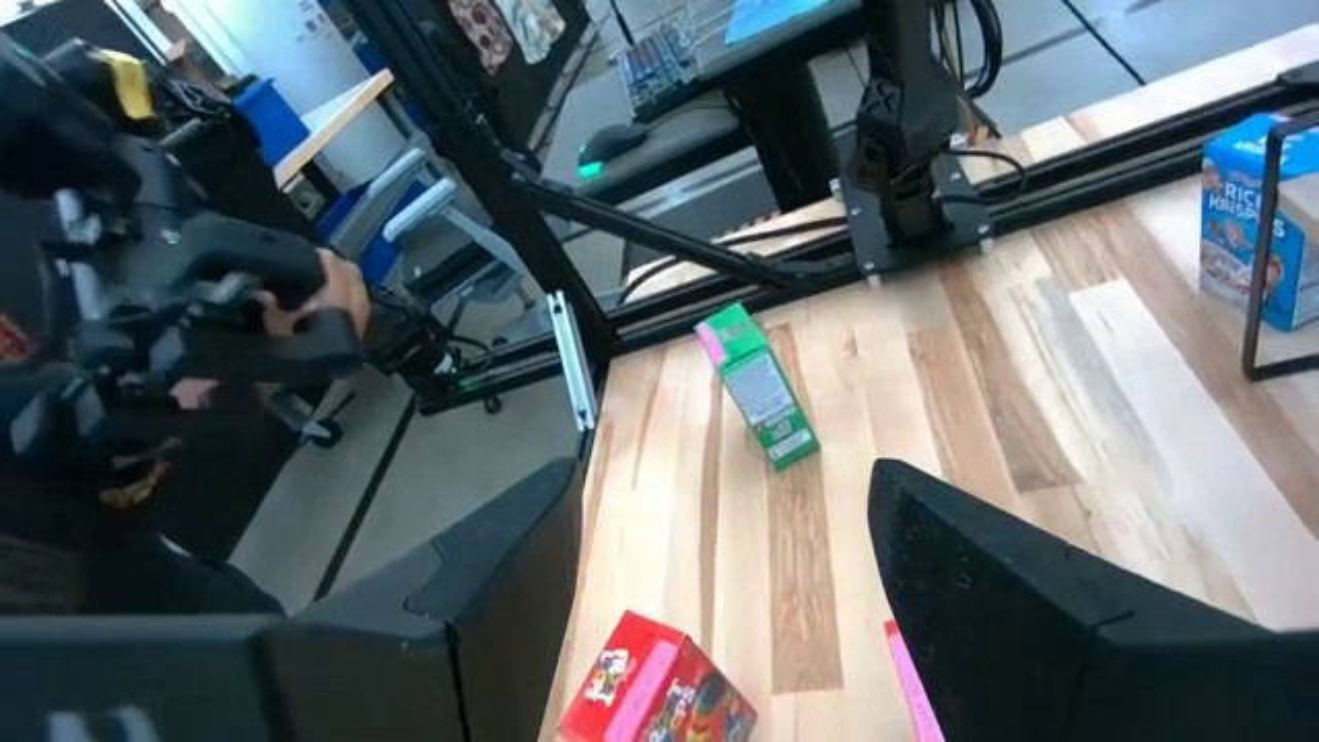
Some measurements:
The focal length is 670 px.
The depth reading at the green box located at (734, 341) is 51.0 cm.
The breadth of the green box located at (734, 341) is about 4.1 cm.
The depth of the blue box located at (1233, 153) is 42.0 cm.
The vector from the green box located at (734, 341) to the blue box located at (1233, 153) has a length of 34.3 cm.
